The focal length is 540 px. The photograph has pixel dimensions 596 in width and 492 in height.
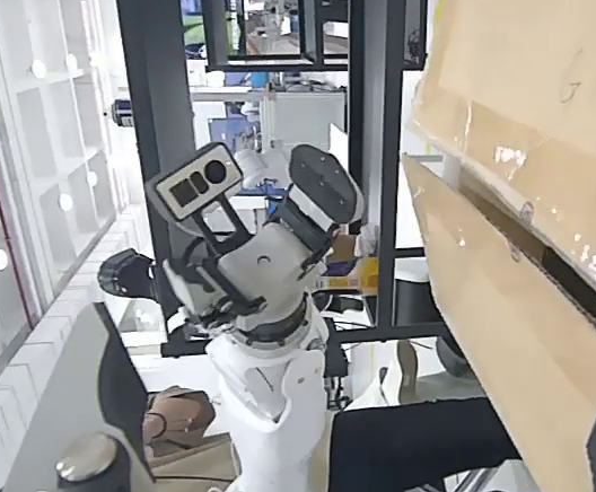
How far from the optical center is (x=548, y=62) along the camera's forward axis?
167 millimetres

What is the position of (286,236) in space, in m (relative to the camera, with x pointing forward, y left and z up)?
(0.381, 0.010, 0.003)

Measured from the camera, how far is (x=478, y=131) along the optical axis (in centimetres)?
22.0

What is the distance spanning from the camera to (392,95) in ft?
2.473

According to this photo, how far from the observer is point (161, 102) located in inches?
30.33

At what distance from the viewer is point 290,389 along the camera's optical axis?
50.4 cm

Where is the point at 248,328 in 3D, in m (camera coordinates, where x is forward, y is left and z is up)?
(0.441, 0.040, -0.069)

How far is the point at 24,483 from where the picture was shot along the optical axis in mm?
86

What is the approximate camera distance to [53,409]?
0.095m

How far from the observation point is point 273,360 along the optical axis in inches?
18.70

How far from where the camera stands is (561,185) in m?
0.155
